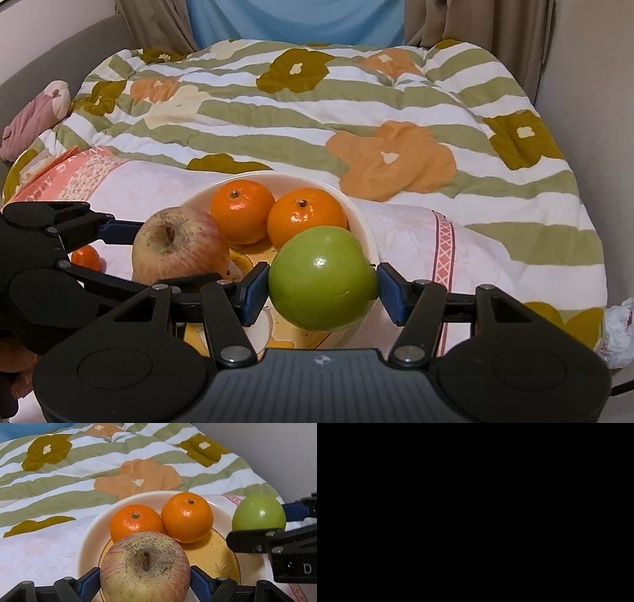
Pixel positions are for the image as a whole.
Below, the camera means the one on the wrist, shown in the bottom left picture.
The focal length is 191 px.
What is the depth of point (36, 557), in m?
0.219
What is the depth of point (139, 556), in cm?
13.3
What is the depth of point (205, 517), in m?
0.206
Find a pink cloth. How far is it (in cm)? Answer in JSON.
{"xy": [21, 554], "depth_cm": 22.1}
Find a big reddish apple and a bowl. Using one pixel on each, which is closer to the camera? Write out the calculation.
Big reddish apple: pixel (145, 577), depth ≈ 12.3 cm
Bowl: pixel (88, 543), depth ≈ 20.0 cm
Compare the depths: 12.3 < 20.0
Closer to the camera: big reddish apple
